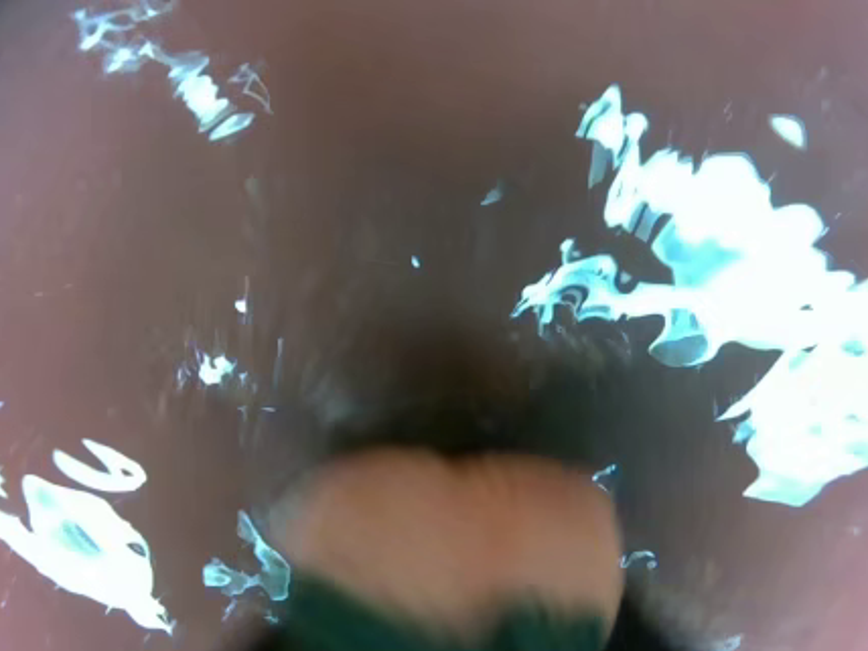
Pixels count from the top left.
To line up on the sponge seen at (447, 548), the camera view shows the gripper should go up.
